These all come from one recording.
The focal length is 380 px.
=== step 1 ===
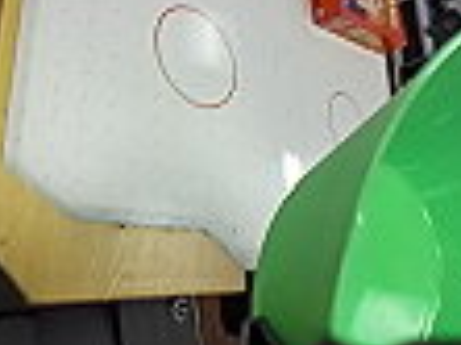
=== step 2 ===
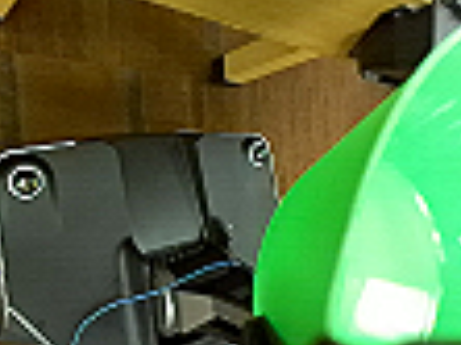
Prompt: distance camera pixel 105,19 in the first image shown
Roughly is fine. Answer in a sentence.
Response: The distance from the camera to pixel 105,19 in the first image shown is 35 centimetres.

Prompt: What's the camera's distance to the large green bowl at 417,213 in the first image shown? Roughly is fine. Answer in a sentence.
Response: From the lens, the large green bowl at 417,213 in the first image shown is about 20 centimetres away.

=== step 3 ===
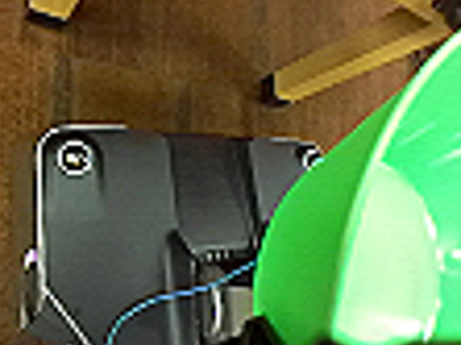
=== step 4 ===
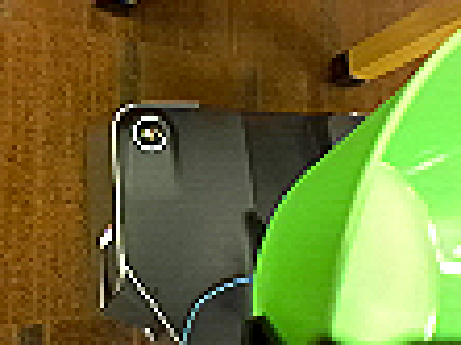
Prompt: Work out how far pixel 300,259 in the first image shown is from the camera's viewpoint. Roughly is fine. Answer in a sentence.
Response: The depth of pixel 300,259 in the first image shown is 11 centimetres.

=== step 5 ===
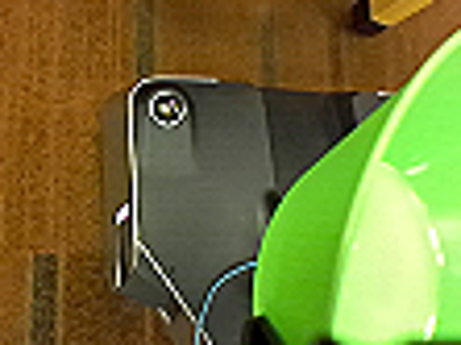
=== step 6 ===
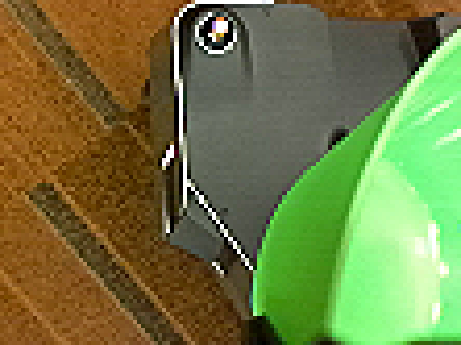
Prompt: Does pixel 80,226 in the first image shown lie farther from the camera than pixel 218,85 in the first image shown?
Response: No.

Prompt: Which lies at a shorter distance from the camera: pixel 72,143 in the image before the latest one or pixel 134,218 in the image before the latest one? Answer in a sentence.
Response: For pixel 72,143 in the image before the latest one versus pixel 134,218 in the image before the latest one, closer to the camera is pixel 134,218 in the image before the latest one.

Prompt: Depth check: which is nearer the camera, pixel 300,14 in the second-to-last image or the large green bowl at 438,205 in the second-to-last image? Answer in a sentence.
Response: Between the large green bowl at 438,205 in the second-to-last image and pixel 300,14 in the second-to-last image, the nearer to the camera turns out to be the large green bowl at 438,205 in the second-to-last image.

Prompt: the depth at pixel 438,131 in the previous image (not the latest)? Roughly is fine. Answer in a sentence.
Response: Looking through the camera, pixel 438,131 in the previous image (not the latest) is about 18 centimetres away.

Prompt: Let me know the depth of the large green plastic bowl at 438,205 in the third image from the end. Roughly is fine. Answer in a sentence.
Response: The picture puts the large green plastic bowl at 438,205 in the third image from the end at a depth of 20 centimetres.

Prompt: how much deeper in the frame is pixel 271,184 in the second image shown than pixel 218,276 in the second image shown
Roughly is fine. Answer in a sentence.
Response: Behind pixel 218,276 in the second image shown, at a greater camera distance, sits pixel 271,184 in the second image shown, by 32 centimetres.

